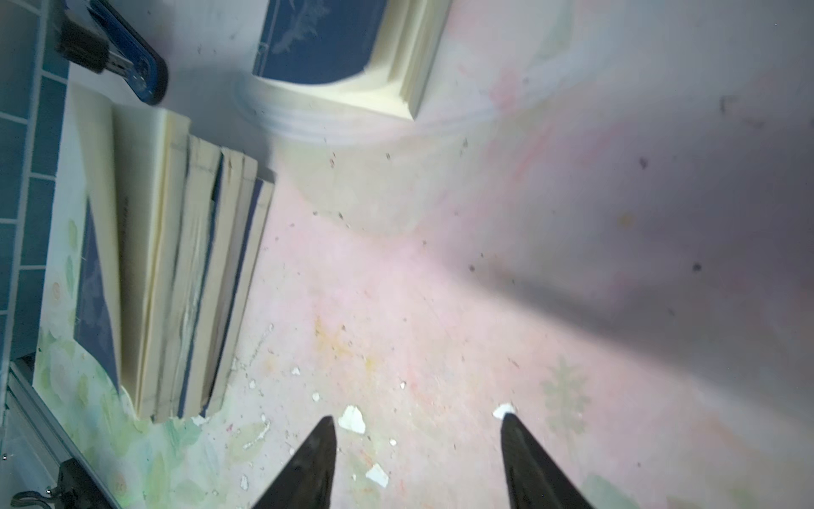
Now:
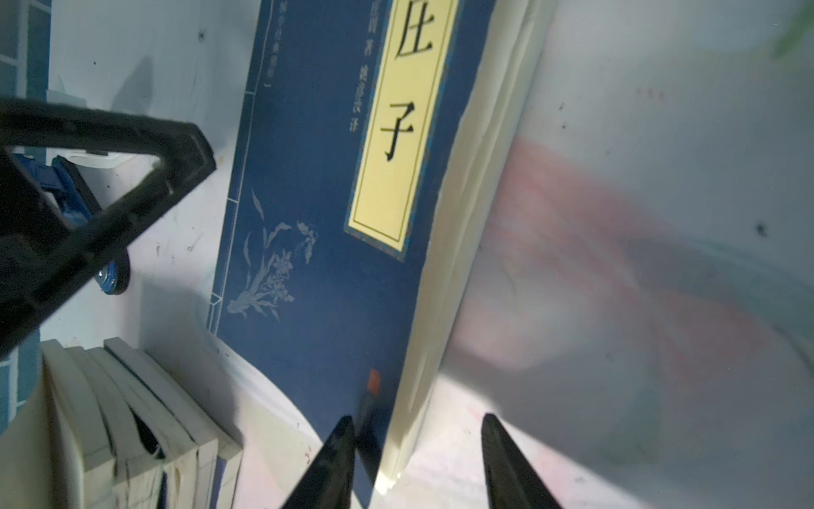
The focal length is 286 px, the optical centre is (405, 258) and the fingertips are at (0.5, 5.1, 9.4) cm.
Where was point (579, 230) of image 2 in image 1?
out of view
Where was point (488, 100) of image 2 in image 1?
out of view
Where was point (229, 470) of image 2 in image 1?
[264, 195]
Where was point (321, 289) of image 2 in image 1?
out of view
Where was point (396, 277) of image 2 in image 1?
out of view
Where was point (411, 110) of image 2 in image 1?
out of view
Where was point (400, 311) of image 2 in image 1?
out of view
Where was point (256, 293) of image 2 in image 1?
[299, 27]
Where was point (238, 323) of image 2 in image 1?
[282, 58]
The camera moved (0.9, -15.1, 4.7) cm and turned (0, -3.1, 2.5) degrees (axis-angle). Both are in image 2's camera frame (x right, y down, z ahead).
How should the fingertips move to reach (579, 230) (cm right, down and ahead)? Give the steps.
Same point in image 1: out of view, so can't triangulate
Depth ≈ 9.1 cm
Right of the camera = (x − centre x) × depth / focal length = (579 − 405) × 9.1 / 286 = 5.5 cm
Down from the camera = (y − centre y) × depth / focal length = (230 − 258) × 9.1 / 286 = -0.9 cm
From the fingertips = (right, down, depth) − fingertips = (5.5, -0.9, 9.1) − (0.5, 5.1, 9.4) = (5.0, -6.0, -0.3) cm
Between the fingers? no
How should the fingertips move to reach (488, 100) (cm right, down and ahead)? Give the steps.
Same point in image 1: out of view, so can't triangulate
Depth ≈ 8.3 cm
Right of the camera ≈ 2.4 cm
Down from the camera ≈ -4.3 cm
From the fingertips = (right, down, depth) − fingertips = (2.4, -4.3, 8.3) − (0.5, 5.1, 9.4) = (1.9, -9.4, -1.1) cm
Between the fingers? no
